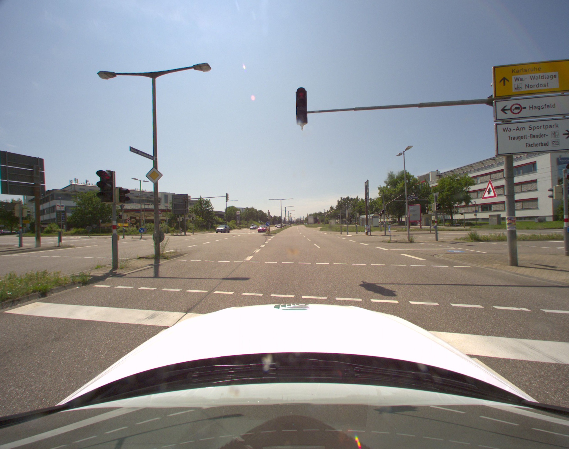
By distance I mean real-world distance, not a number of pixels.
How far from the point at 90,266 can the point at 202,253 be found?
457 centimetres

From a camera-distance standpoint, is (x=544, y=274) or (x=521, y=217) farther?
(x=521, y=217)

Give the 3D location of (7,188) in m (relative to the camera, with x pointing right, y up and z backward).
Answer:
(-19.53, 2.39, -14.80)

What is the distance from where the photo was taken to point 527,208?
38.8m

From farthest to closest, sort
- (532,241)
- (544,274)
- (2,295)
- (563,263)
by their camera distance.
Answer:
(532,241), (563,263), (544,274), (2,295)

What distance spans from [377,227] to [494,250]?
37.8m

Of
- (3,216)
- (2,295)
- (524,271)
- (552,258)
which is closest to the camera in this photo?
(2,295)

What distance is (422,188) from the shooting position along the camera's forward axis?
58.7 meters

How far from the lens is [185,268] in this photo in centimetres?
766

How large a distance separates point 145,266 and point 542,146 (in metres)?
14.5

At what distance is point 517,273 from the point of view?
6.18m

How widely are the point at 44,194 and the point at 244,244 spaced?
52.3ft

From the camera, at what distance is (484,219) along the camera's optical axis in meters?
46.8

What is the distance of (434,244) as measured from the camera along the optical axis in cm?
1393

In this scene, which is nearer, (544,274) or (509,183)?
(544,274)

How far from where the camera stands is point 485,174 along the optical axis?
46.3 m

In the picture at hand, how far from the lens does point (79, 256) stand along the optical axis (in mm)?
11050

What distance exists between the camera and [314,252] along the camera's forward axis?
37.5 ft

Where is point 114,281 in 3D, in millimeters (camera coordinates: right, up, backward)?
(-4886, -1616, -5971)

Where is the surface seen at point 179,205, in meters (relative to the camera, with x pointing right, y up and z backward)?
(-17.79, 2.78, -34.65)

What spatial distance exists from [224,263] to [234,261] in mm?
621

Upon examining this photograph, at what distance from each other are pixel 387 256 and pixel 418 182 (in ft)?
201
